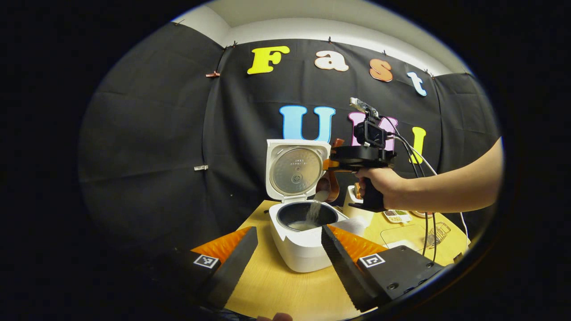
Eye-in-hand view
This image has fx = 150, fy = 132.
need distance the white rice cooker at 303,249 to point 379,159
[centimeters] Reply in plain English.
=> Between the white rice cooker at 303,249 and point 379,159, the distance is 26.9 cm.
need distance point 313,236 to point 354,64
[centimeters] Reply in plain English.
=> Between point 313,236 and point 354,64, the distance is 111.1 cm.
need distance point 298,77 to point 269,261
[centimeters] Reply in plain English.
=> Between point 298,77 and point 269,261, the distance is 105.6 cm.
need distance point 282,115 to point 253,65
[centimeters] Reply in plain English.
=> Between point 282,115 and point 253,65, the distance is 49.1 cm.
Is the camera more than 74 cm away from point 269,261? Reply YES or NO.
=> NO.
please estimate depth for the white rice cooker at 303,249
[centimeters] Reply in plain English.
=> The white rice cooker at 303,249 sits 25.9 cm from the camera.
